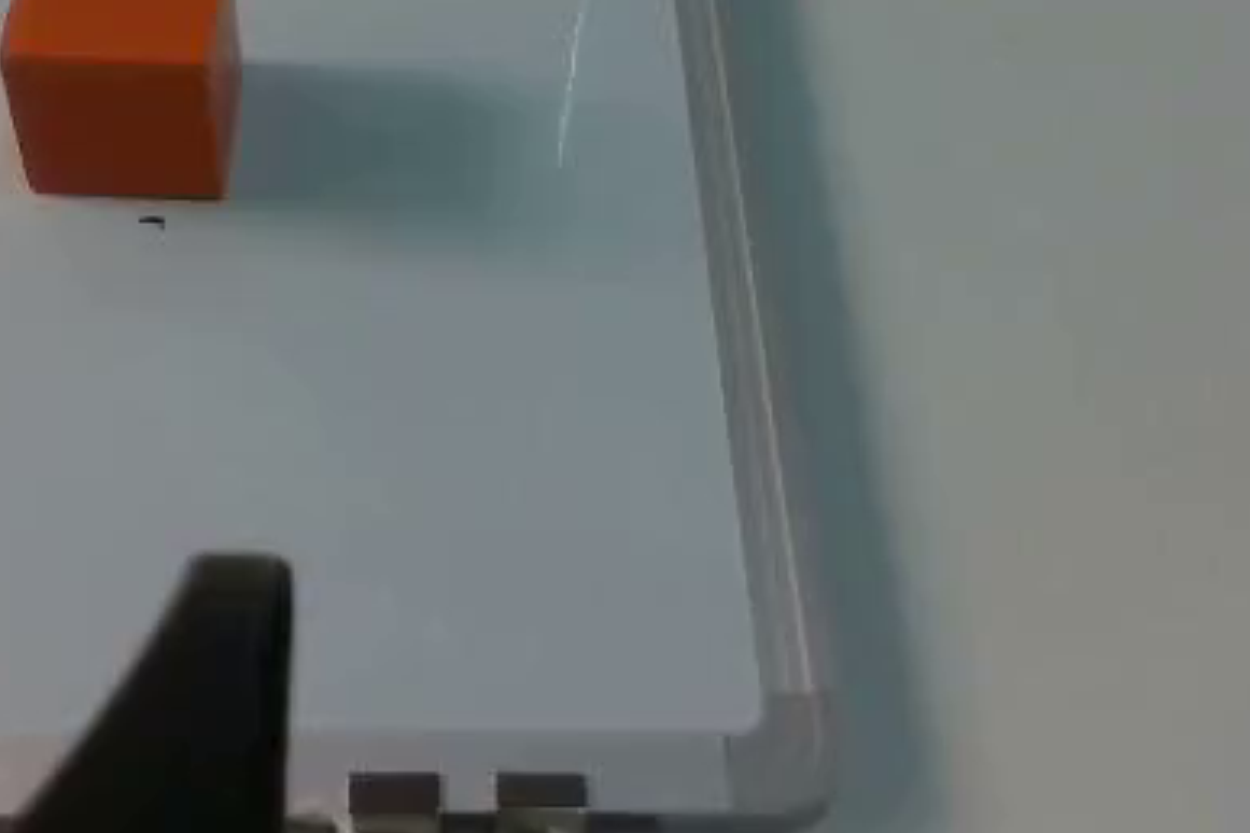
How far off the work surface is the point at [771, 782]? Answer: About 0.0 cm.
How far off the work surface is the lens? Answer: About 37.8 cm.
